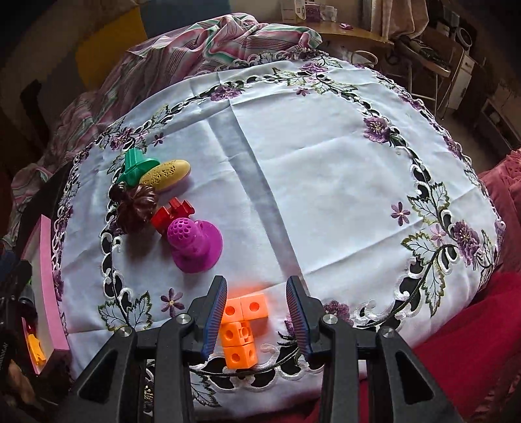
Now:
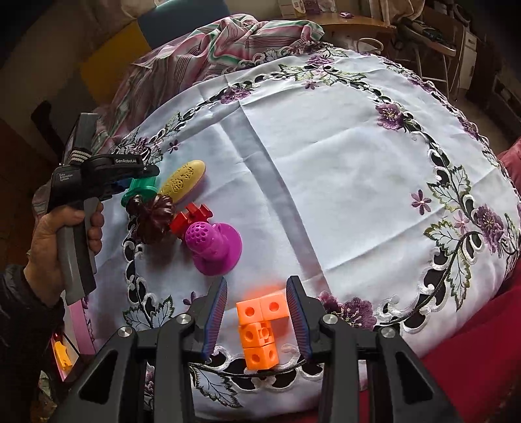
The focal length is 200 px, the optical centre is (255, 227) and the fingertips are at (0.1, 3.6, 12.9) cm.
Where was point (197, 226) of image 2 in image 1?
[180, 222]
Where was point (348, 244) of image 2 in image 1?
[328, 249]
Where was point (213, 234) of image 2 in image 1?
[195, 231]
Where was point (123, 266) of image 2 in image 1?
[99, 259]
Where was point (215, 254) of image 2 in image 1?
[196, 251]
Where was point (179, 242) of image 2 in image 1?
[158, 237]
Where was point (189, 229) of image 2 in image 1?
[172, 224]
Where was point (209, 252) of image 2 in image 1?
[191, 249]
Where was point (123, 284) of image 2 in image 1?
[98, 277]
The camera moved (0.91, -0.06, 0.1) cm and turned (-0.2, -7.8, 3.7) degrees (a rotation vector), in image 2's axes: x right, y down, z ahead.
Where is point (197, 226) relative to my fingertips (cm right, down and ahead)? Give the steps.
Same point in image 1: (180, 222)
Lens distortion: too large to triangulate
Depth ≈ 17.3 cm
Right of the camera ≈ -5.2 cm
Down from the camera ≈ -0.1 cm
Offset = (right, down, depth) - fingertips = (-5.2, -0.1, 17.3) - (0.1, 3.6, 12.9) = (-5.3, -3.7, 4.4) cm
Would the fingertips close on that exact spot? no
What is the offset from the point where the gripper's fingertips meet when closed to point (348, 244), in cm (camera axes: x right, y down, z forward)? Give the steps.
Same point in image 1: (328, 249)
Lens distortion: too large to triangulate
Depth ≈ 16.7 cm
Right of the camera ≈ 8.4 cm
Down from the camera ≈ 1.6 cm
Offset = (right, down, depth) - fingertips = (8.4, 1.6, 16.7) - (0.1, 3.6, 12.9) = (8.3, -2.0, 3.8) cm
Would the fingertips close on that exact spot? no
